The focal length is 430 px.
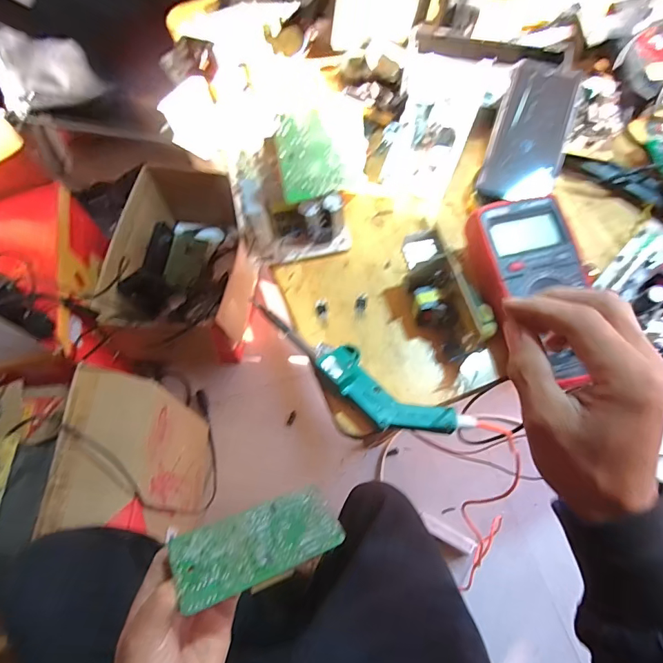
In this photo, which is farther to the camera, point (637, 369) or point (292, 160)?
point (292, 160)

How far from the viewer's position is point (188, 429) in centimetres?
80.9

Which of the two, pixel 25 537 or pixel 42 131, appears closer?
pixel 25 537

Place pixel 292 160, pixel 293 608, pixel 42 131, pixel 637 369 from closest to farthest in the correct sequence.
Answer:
1. pixel 637 369
2. pixel 292 160
3. pixel 293 608
4. pixel 42 131

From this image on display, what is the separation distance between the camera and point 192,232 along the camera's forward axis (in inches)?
45.67

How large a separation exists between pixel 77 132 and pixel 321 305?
3.570 ft

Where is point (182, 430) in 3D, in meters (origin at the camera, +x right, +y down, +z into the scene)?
(-0.266, 0.184, 0.780)

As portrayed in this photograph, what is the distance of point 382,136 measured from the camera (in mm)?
528

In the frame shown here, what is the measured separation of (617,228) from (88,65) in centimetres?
104.9

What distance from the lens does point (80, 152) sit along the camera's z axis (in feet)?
4.000

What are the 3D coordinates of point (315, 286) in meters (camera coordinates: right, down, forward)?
(-0.014, -0.042, 0.446)

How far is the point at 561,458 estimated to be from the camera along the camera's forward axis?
0.228 meters

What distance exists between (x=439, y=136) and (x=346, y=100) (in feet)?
0.465

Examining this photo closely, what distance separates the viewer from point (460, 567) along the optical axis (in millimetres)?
775

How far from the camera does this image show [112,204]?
1.166m

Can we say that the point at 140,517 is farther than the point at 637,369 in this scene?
Yes

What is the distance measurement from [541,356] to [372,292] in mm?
220

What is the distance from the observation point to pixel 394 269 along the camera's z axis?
452 mm

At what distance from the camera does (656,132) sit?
468mm

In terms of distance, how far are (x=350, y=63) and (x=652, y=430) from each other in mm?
542

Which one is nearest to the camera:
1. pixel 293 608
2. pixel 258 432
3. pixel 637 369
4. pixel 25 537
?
pixel 637 369

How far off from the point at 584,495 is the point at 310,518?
21.4cm

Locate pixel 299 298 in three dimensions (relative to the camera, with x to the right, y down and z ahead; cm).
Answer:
(-3.0, -3.0, 44.2)
